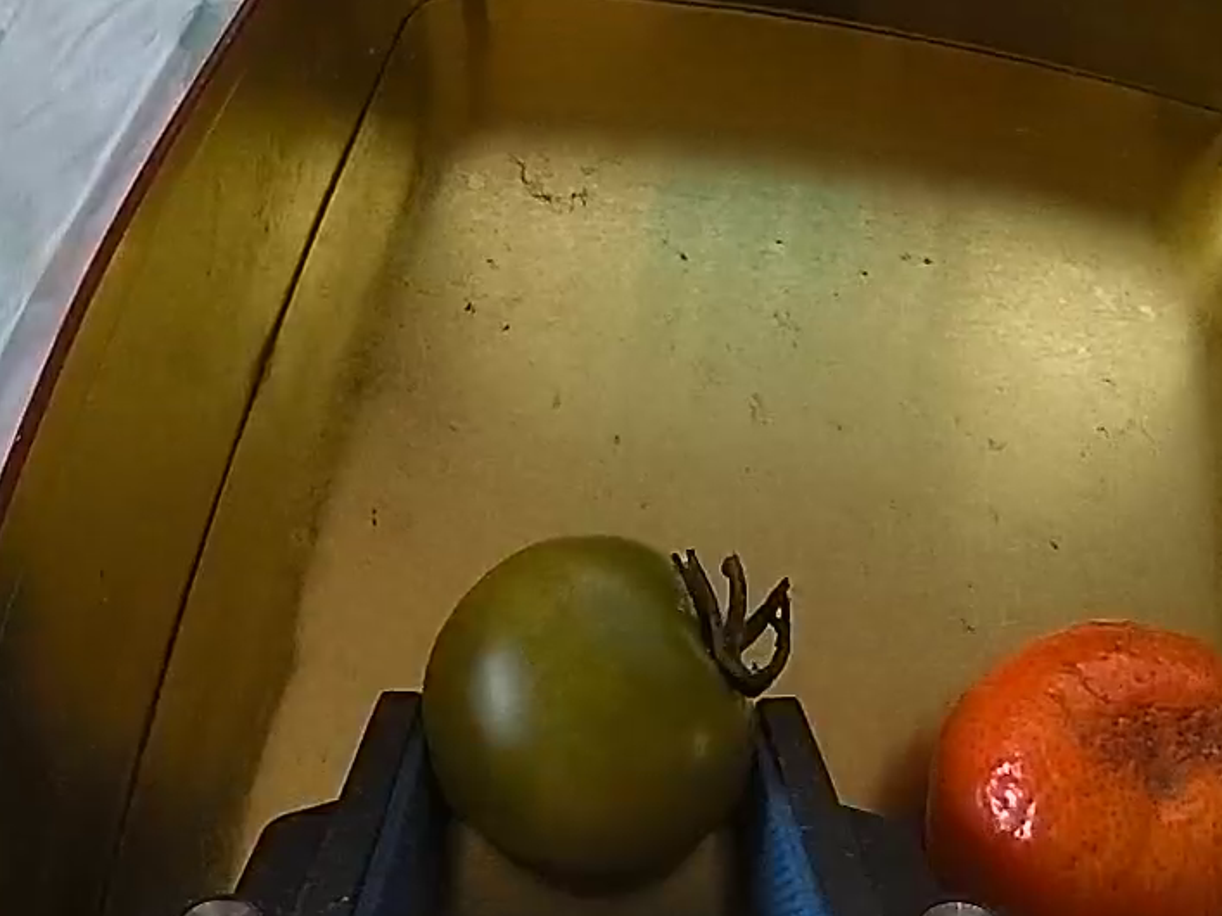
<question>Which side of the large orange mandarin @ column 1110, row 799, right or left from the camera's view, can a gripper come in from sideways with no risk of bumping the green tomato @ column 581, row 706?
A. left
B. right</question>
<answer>B</answer>
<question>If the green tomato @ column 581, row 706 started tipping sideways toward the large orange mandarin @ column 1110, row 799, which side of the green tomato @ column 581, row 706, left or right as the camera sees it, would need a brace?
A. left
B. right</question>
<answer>B</answer>
